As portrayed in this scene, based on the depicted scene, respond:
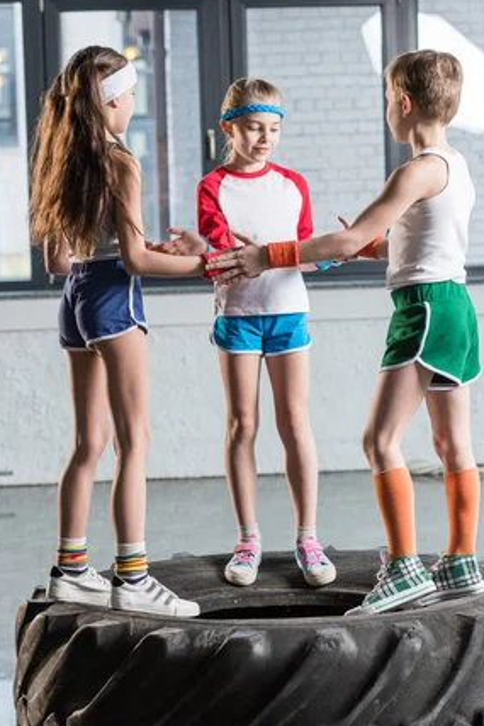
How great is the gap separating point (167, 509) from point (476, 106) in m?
2.67

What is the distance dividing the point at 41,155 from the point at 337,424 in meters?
4.49

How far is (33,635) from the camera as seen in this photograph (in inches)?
111

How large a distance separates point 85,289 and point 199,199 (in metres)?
0.66

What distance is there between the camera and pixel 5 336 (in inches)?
296

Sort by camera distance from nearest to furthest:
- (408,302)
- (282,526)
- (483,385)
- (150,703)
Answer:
(150,703) → (408,302) → (282,526) → (483,385)

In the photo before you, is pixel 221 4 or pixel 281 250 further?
pixel 221 4

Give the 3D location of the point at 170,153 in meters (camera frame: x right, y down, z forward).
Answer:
(-0.35, -1.02, 7.71)

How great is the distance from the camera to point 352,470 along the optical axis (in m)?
7.60

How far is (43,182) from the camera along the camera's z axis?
3204 mm

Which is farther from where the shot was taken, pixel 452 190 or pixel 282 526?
pixel 282 526

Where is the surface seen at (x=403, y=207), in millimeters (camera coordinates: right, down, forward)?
(311, -299, 3063)

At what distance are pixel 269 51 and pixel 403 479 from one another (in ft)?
16.1

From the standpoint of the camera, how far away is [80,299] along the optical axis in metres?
3.18

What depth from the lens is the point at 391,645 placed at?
103 inches

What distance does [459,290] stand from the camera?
3.14m

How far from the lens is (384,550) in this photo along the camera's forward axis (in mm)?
3489

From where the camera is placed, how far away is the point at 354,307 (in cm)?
757

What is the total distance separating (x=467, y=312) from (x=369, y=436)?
0.31 m

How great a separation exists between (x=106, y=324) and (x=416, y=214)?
647mm

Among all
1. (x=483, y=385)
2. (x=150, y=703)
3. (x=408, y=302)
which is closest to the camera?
(x=150, y=703)

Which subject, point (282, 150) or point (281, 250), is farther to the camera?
point (282, 150)

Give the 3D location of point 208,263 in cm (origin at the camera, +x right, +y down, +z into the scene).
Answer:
(-7, -20, 319)
